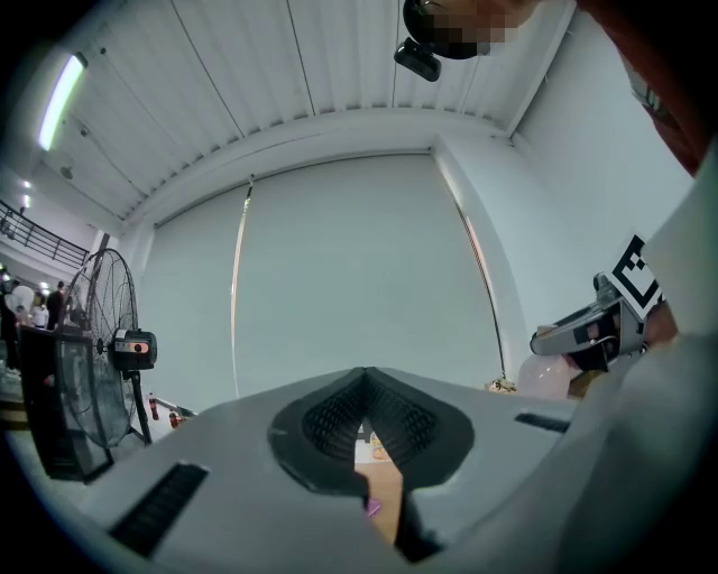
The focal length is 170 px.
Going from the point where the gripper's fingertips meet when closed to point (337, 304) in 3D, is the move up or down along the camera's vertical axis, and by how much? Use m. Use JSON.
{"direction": "down", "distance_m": 0.062}

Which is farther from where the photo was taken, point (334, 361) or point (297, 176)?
point (297, 176)

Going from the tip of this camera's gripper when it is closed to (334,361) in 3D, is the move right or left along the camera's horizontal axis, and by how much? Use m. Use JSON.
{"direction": "left", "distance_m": 0.159}

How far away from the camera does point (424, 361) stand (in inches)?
34.95

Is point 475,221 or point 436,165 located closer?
point 475,221

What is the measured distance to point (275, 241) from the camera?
3.740 ft

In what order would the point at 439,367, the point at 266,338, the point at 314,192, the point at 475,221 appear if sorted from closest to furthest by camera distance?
the point at 439,367
the point at 266,338
the point at 475,221
the point at 314,192

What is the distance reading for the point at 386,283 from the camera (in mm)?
1021

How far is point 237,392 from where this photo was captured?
0.87 metres

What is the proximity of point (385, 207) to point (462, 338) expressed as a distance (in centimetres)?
102.6

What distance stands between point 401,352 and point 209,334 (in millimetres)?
1355

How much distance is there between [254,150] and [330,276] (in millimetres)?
1432

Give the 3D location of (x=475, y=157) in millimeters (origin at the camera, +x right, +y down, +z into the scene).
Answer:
(963, -1085, 1075)

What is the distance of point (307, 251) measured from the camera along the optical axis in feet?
3.61

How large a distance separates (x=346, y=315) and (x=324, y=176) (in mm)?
1184

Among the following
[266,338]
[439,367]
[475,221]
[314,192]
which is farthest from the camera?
[314,192]

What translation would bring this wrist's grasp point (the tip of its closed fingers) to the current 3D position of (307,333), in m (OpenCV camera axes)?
(-0.325, 0.235, 0.847)

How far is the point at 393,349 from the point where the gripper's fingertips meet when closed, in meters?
0.88

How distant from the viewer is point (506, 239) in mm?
854

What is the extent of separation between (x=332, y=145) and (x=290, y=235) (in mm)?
967

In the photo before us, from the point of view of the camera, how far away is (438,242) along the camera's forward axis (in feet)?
3.56

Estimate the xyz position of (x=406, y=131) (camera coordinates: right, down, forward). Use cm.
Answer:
(41.3, -140.9, 121.3)

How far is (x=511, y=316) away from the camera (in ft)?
2.71

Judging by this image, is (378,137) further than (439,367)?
Yes

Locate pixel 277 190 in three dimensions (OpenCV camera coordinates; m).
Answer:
(-0.737, -0.837, 1.290)

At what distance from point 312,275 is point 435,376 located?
3.159 feet

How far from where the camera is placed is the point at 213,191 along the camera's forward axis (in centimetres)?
135.0
